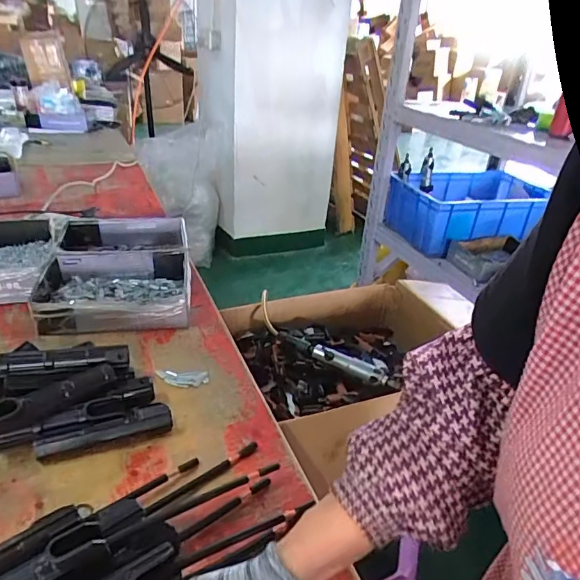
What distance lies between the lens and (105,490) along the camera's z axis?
53.6 cm

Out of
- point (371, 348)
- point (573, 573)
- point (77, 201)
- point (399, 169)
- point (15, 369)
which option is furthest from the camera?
point (399, 169)

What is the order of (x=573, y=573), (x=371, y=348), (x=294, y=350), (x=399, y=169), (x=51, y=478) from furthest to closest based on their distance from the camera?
(x=399, y=169), (x=371, y=348), (x=294, y=350), (x=51, y=478), (x=573, y=573)

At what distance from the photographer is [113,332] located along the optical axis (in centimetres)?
79.6

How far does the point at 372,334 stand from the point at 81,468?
30.02 inches

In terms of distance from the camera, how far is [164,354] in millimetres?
754

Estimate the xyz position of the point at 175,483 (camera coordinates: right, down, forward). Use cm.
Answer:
(-13.0, 22.0, 54.5)

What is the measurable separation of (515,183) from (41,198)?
1774 millimetres

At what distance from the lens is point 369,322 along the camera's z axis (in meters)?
1.193

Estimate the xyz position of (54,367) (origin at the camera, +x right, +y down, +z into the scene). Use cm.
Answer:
(-30.9, 10.1, 63.0)

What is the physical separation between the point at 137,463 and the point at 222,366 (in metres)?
0.204

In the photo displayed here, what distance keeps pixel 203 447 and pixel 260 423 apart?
8.2cm

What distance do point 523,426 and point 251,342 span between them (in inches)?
31.57

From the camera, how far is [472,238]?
168.6 cm

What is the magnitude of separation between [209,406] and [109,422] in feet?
0.436

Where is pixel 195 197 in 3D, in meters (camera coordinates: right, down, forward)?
(-0.560, -0.548, 2.848)

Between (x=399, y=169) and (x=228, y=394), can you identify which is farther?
(x=399, y=169)

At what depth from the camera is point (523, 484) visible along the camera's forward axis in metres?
0.261

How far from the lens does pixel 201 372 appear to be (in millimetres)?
719

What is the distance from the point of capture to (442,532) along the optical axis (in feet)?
1.159

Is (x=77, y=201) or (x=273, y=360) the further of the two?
(x=77, y=201)

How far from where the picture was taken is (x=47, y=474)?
55.1cm

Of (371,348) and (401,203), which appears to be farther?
(401,203)
